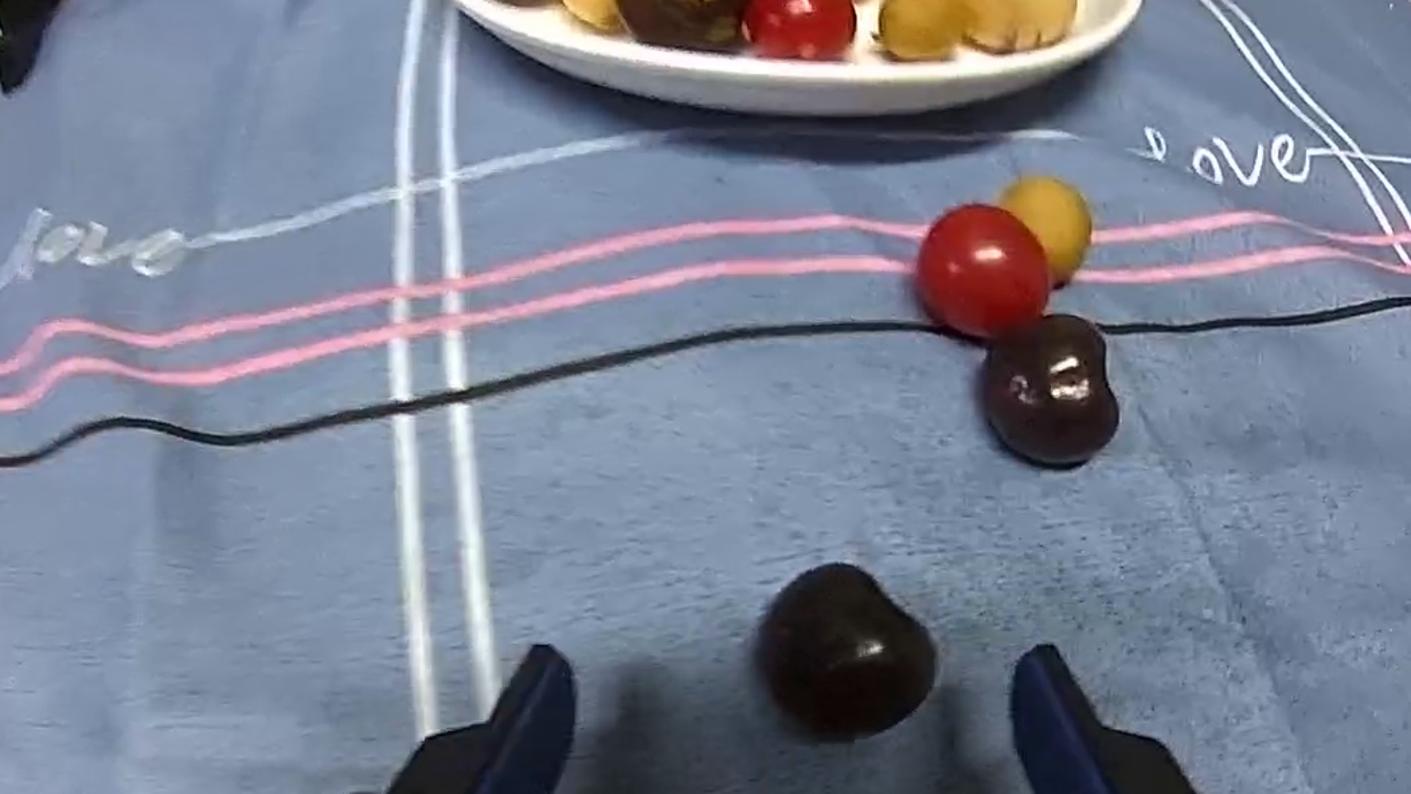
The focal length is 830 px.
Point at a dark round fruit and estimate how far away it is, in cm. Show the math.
Pixel: (848, 653)
Edges: (775, 596), (904, 719)
Size in the image = √((904 - 775)² + (719 - 596)²) = 178 px
Real size ≈ 3.1 cm
Depth = focal length · real size / size in the image = 830 · 3.1 / 178 = 14.5 cm
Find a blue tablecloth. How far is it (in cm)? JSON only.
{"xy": [187, 599], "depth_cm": 14.0}
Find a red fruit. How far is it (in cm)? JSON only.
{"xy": [982, 270], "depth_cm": 17.8}
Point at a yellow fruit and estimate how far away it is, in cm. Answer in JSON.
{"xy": [1050, 223], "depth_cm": 19.1}
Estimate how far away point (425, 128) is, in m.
0.214
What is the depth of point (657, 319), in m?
0.187
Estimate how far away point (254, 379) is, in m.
0.170
